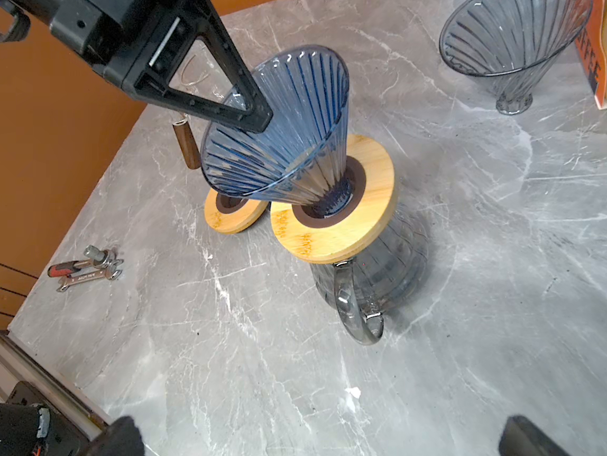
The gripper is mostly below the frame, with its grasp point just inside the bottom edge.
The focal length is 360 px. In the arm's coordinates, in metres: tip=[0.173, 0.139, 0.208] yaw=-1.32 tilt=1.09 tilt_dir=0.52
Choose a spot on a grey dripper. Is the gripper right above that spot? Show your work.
Grey dripper: at (516, 28)
Where the gripper would land: (453, 453)
Offset right in the image ≈ 0.124 m
Offset up in the image ≈ 0.312 m
Image right, in the arm's axes = (cos(yaw), sin(yaw)) = (cos(-1.32), sin(-1.32)) = (0.248, -0.969)
Image up, in the arm's axes = (-sin(yaw), cos(yaw)) = (0.969, 0.248)
Move = offset right × image right + offset up × image up = 0.124 × (0.248, -0.969) + 0.312 × (0.969, 0.248) = (0.333, -0.043) m
Goal = tip + move = (0.173, 0.139) + (0.333, -0.043) = (0.506, 0.096) m
Length of the move = √(0.333² + (-0.043)²) = 0.336 m
Lined up (within 0.02 m)? 0.336 ≥ 0.02, so no
